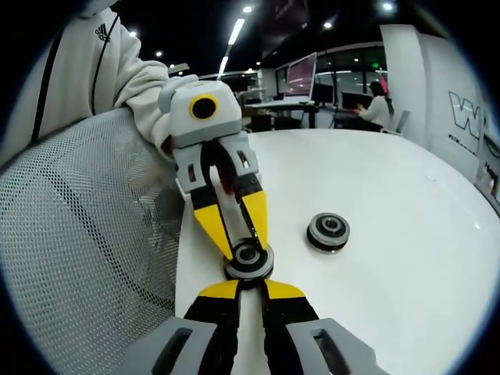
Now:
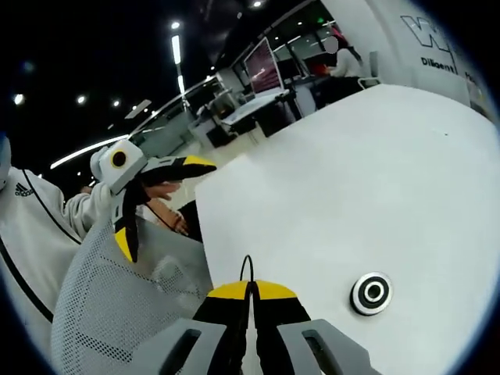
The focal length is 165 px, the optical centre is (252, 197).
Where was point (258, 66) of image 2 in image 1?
[298, 74]
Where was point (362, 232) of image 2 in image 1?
[330, 197]
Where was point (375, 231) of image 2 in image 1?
[341, 200]
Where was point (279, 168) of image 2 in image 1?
[279, 147]
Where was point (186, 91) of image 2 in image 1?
[224, 73]
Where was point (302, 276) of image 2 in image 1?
[269, 207]
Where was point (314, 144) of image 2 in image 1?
[315, 144]
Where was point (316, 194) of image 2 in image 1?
[301, 168]
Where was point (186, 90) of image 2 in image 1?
[224, 72]
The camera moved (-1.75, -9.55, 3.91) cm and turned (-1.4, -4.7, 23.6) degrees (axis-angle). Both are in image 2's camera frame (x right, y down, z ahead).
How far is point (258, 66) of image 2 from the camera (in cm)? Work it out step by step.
Same point in image 1: (298, 74)
Lens distortion: too large to triangulate
Estimated depth ≈ 55.9 cm
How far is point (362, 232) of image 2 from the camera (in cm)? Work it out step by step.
Same point in image 1: (330, 197)
Lens distortion: too large to triangulate
Estimated depth ≈ 16.6 cm
